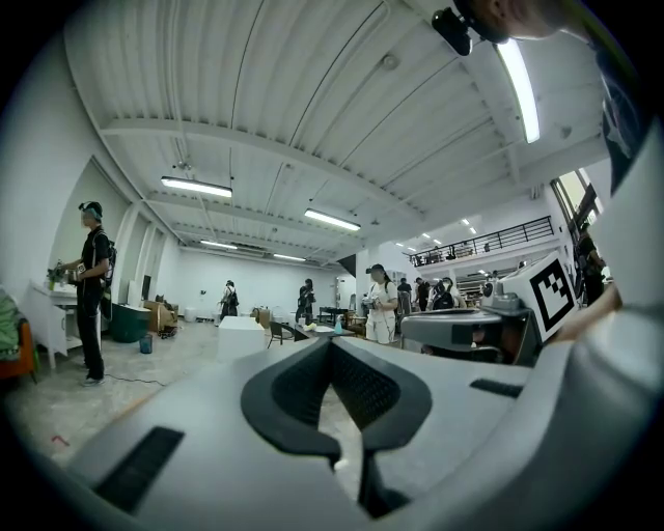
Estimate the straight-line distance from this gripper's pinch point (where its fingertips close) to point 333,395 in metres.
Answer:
2.03

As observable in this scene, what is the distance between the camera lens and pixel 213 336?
3172 millimetres

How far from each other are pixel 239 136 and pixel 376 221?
8.180ft

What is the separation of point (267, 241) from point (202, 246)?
2181 millimetres

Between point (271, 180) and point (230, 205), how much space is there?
1.31 m

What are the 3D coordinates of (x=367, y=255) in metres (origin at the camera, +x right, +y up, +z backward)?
(1.159, 0.196, -4.553)

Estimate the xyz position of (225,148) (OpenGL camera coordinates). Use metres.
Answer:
(-1.341, 1.485, -1.567)

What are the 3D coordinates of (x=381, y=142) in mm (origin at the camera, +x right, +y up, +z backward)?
(627, 1424, -1550)

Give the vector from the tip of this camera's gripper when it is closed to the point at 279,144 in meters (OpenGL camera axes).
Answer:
(-0.589, 1.458, -1.463)

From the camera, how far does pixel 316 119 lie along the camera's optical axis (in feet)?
4.32

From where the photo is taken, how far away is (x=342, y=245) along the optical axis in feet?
16.06

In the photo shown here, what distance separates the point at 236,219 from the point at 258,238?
124.7 cm

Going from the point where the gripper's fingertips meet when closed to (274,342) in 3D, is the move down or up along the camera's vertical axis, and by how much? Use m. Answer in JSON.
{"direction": "down", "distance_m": 1.856}

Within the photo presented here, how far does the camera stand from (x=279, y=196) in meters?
2.69

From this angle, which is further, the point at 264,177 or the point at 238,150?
the point at 264,177

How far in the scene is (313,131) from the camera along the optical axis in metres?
1.46

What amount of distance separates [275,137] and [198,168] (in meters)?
1.40

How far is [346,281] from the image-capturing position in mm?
5099

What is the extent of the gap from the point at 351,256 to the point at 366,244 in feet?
3.09

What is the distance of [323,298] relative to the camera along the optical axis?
16.698 ft

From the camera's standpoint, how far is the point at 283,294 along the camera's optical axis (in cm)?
514.7

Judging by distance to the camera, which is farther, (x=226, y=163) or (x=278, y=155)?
(x=226, y=163)

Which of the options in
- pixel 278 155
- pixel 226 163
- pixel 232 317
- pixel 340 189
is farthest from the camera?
pixel 232 317

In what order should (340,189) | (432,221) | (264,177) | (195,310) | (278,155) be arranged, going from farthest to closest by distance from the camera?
(195,310)
(432,221)
(340,189)
(264,177)
(278,155)

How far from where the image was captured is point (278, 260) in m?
5.32

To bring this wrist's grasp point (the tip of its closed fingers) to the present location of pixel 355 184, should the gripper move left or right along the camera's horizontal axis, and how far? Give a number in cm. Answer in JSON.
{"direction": "right", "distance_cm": 36.9}

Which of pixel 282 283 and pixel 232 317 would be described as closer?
pixel 232 317
